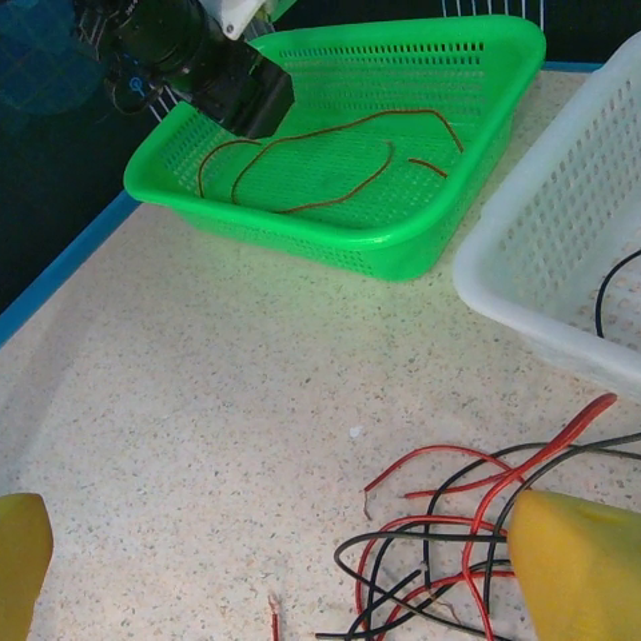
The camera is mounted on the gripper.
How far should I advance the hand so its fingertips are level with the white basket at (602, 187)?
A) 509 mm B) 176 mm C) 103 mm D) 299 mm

D

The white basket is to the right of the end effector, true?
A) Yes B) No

A

